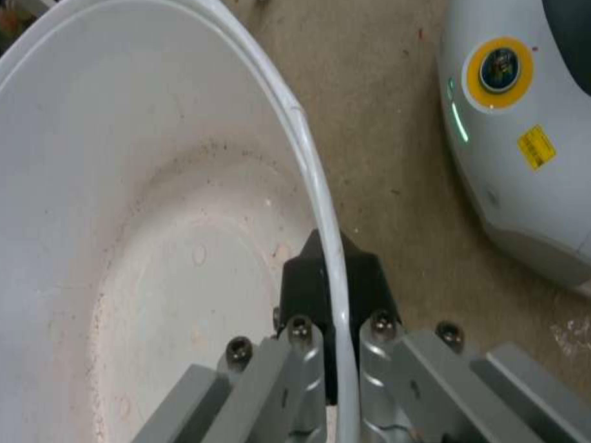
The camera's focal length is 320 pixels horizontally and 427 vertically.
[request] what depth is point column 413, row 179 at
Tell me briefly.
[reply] 73.6 centimetres from the camera.
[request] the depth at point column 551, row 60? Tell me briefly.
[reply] Looks like 42.8 centimetres.
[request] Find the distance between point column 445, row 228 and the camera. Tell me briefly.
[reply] 69.4 centimetres.
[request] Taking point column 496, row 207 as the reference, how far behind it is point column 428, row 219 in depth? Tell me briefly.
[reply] By about 20.1 centimetres.
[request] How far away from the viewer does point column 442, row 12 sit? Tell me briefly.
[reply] That's 75.8 centimetres.
